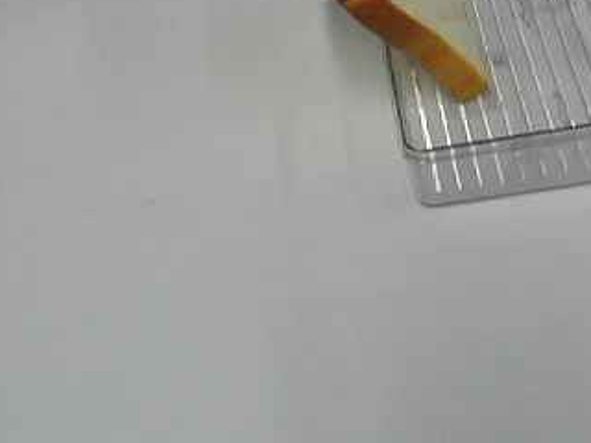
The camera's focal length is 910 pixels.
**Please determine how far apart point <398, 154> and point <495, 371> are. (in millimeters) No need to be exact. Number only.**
135

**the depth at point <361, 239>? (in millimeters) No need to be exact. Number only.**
454

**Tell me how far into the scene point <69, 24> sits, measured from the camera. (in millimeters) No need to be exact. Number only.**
576

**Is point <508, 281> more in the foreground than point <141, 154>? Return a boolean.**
True

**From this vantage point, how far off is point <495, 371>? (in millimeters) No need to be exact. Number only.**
401

